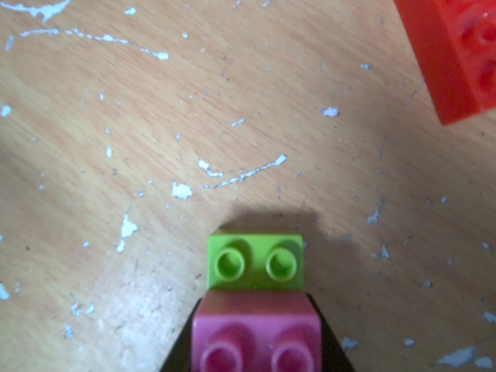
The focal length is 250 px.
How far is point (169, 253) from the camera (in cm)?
10.2
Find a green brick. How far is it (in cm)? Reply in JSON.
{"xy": [250, 261], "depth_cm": 8.3}
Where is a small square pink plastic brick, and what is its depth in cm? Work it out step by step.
Location: (255, 330)
Edges: (192, 342), (321, 342)
Size in pixels = 321 - 192 = 129 px
Actual size ≈ 3.3 cm
Depth = focal length * actual size / size in pixels = 250 * 3.3 / 129 = 6.4 cm
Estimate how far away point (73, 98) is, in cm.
11.0
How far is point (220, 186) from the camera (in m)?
0.105
